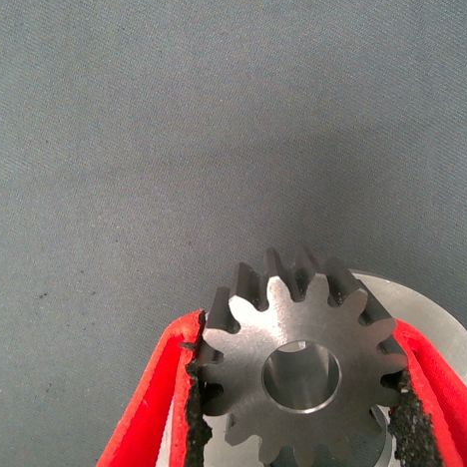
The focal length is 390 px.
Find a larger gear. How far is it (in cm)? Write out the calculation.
Position in the image: (299, 352)
Edges: (228, 418), (370, 294)
Size in the image = sqrt((370 - 228)^2 + (418 - 294)^2) = 189 px
Physical size ≈ 3.8 cm
Depth = focal length * physical size / size in the image = 390 * 3.8 / 189 = 7.8 cm
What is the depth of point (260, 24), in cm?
14.3
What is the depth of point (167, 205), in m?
0.150
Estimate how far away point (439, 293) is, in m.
0.156
